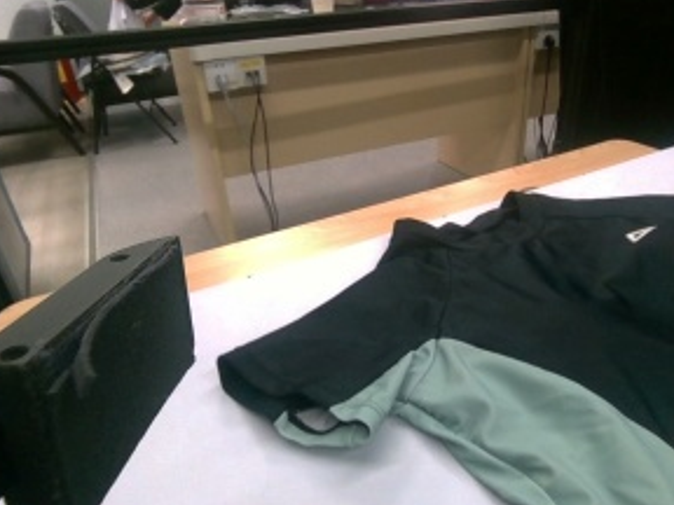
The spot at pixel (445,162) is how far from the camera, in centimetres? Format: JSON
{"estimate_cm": 250.2}

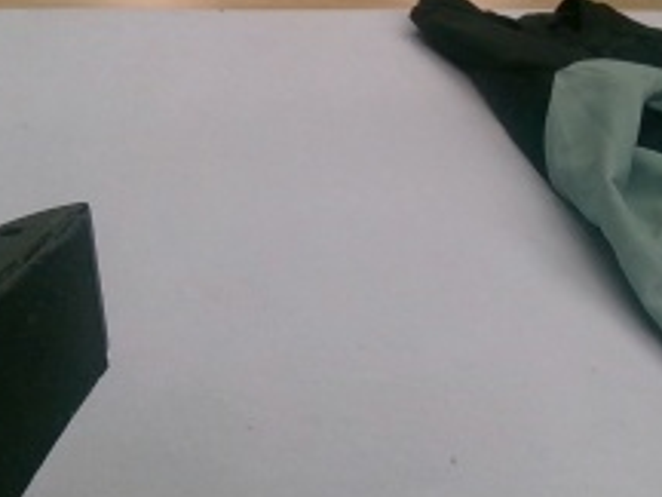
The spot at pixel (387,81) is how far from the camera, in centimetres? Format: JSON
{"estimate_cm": 35.6}

